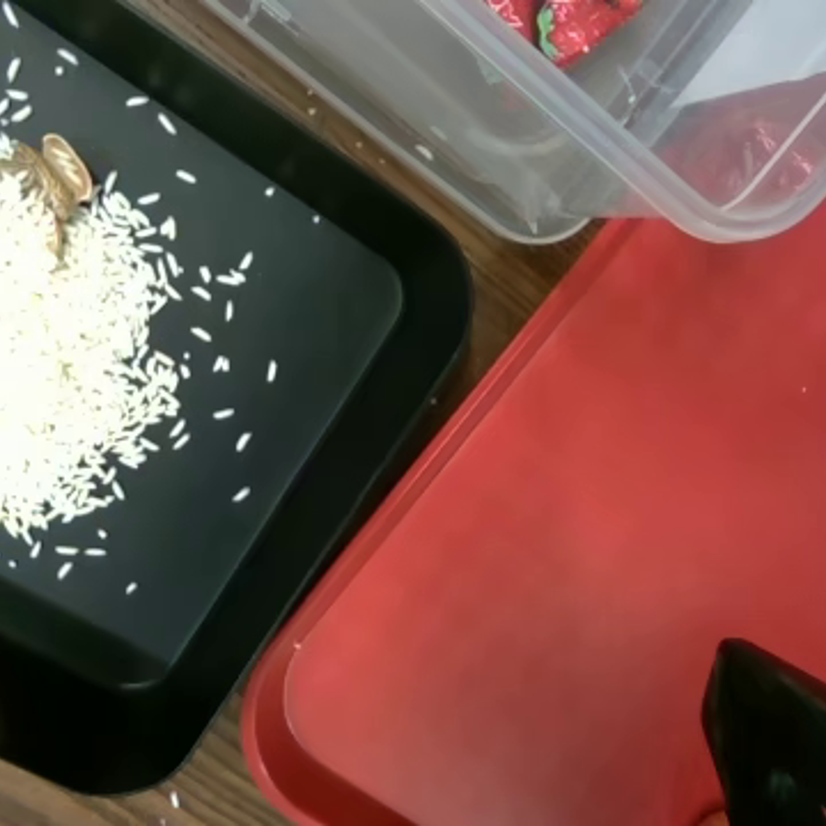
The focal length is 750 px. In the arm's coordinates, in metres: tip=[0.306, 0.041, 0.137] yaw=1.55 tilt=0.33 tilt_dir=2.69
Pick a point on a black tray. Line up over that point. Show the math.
Black tray: at (122, 666)
Spot straight below the gripper: (284, 449)
Offset right in the image ~ -0.055 m
Offset up in the image ~ -0.072 m
Image right, in the arm's axes = (cos(yaw), sin(yaw)) = (cos(1.55), sin(1.55)) = (0.021, 1.000)
Image up, in the arm's axes = (-sin(yaw), cos(yaw)) = (-1.000, 0.021)
Move = offset right * image right + offset up * image up = -0.055 * (0.021, 1.000) + (-0.072) * (-1.000, 0.021) = (0.071, -0.057) m
New position = tip + move = (0.306, 0.041) + (0.071, -0.057) = (0.377, -0.016) m
Length of the move = sqrt(0.071**2 + (-0.057)**2) = 0.091 m
Already lined up (within 0.02 m)? 0.091 >= 0.02, so no
